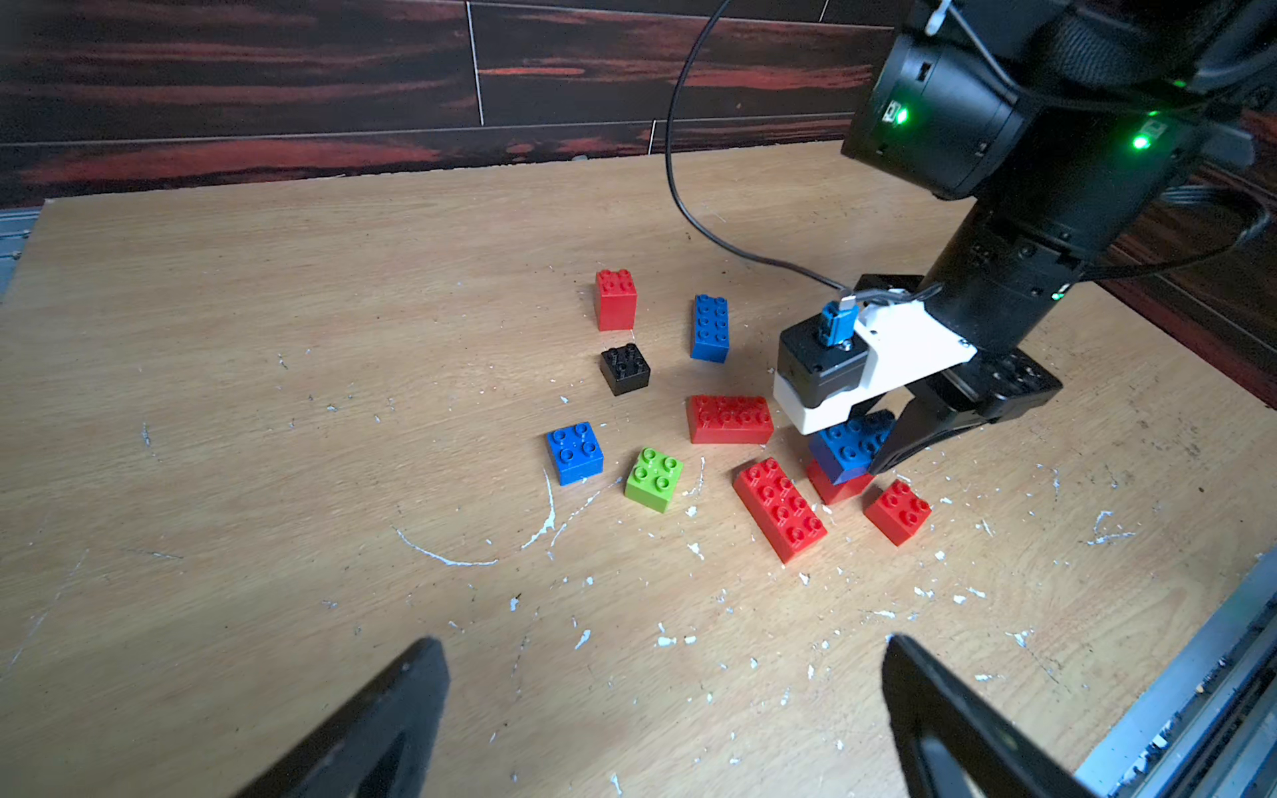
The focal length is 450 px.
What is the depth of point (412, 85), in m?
0.466
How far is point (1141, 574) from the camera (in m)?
0.349
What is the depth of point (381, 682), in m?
0.077
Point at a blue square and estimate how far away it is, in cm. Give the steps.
Location: (574, 444)
Opposite edges: (567, 427), (584, 478)
Span in the image = √((584 - 567)² + (478 - 427)²) = 54 px
Actual span ≈ 3.6 cm
Depth = focal length · actual span / span in the image = 450 · 3.6 / 54 = 30.0 cm
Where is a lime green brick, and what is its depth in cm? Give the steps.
Location: (654, 475)
Opposite edges: (642, 503), (664, 454)
Span in the image = √((664 - 642)² + (503 - 454)²) = 54 px
Actual span ≈ 3.6 cm
Depth = focal length · actual span / span in the image = 450 · 3.6 / 54 = 30.0 cm
